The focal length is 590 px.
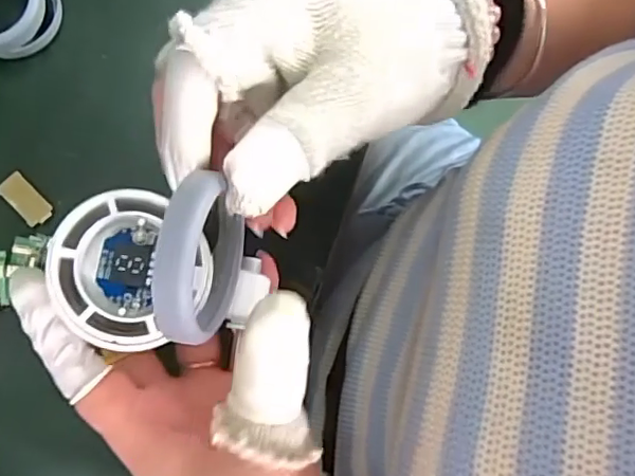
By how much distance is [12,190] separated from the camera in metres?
0.312

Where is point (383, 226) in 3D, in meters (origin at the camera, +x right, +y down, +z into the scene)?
(0.045, -0.008, 0.425)

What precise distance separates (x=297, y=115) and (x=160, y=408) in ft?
0.393

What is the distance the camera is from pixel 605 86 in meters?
0.229

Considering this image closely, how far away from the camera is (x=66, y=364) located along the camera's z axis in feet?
0.694

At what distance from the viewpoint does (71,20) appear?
1.116 feet

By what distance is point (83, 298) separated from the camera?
0.197 m

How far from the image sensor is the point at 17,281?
21.4 centimetres

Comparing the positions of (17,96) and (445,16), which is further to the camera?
(17,96)

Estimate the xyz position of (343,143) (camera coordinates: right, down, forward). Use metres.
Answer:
(0.008, -0.033, 0.206)

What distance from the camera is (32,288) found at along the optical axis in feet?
0.698

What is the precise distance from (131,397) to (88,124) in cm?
18.1

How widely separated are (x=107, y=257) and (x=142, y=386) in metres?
0.056

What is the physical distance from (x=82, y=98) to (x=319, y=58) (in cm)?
19.1

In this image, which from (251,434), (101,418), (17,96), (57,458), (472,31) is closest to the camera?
(251,434)

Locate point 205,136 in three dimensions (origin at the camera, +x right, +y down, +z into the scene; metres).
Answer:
(-0.038, -0.034, 0.194)

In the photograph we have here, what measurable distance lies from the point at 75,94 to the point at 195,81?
0.180m

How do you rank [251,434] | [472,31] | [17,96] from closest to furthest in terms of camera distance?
[251,434]
[472,31]
[17,96]

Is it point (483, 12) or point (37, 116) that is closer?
point (483, 12)

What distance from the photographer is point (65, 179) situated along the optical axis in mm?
318

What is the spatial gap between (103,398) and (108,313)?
0.122ft

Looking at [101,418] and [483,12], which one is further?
[483,12]

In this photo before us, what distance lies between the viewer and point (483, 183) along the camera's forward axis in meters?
0.241
